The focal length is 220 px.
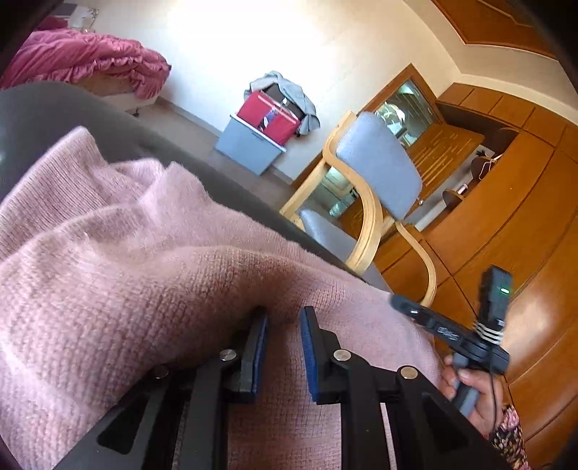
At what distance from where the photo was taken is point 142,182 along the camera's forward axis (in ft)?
0.431

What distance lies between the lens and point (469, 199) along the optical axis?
41.93 inches

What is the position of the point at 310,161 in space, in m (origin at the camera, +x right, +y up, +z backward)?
(0.248, 0.941, -2.175)

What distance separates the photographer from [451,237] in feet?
3.648

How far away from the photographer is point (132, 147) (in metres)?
0.161

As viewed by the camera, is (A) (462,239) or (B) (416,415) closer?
(B) (416,415)

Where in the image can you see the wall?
(275, 40)

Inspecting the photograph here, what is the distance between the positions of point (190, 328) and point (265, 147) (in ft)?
6.096

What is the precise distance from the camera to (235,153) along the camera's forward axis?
5.648 ft

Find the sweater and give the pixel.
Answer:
(152,275)

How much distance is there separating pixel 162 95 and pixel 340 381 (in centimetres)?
253.8

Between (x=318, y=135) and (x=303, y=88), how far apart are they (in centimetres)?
51.4

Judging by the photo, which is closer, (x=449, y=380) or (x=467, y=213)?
(x=449, y=380)

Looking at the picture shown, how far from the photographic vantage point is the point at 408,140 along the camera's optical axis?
88.84 inches

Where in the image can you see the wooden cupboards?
[506,224]

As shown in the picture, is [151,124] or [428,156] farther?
[428,156]

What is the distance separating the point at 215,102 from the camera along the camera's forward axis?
1.708 m

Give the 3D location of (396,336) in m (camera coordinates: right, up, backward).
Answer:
(0.098, -0.075, -0.170)

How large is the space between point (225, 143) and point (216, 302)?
1.891 metres

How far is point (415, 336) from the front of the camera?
0.187 m
